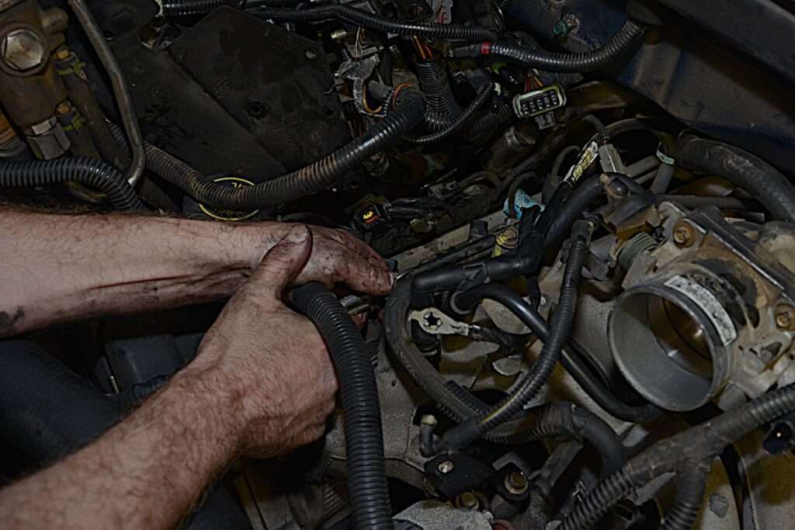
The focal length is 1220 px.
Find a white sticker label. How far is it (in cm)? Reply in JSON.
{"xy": [706, 306], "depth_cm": 77.9}
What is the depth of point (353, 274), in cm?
100.3
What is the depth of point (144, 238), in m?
1.01
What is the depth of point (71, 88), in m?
1.03
